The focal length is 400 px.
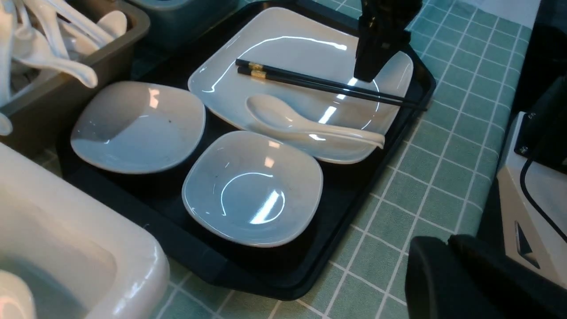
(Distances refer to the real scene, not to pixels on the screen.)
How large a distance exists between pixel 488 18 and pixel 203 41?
0.499m

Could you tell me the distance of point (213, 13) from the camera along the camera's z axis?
0.575 metres

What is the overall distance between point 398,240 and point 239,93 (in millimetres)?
263

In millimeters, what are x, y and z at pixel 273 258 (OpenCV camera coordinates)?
(-11, 88, 374)

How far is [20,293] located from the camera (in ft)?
0.965

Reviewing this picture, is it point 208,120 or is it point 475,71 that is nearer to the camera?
point 208,120

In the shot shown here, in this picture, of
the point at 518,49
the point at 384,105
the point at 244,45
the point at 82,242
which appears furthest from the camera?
the point at 518,49

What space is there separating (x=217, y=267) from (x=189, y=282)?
0.037 m

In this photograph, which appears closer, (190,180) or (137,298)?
(137,298)

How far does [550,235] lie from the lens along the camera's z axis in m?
0.446

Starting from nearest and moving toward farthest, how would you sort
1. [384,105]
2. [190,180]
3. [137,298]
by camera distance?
[137,298]
[190,180]
[384,105]

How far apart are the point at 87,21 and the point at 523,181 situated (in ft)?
1.692

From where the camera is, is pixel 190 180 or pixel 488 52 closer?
pixel 190 180

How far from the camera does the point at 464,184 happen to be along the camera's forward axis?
460 millimetres

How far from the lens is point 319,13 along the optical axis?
23.63 inches

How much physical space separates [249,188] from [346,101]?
19.0 cm

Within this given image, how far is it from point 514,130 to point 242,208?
35.2 cm

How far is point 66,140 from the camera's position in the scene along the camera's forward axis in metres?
0.415

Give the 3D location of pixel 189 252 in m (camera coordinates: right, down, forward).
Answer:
(-0.082, 0.076, 0.344)

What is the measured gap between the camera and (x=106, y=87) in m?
0.449

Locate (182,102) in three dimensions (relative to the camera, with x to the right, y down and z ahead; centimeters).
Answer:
(-11.7, -7.1, 45.7)

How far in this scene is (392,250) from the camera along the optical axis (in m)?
0.397

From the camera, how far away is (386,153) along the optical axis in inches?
18.37
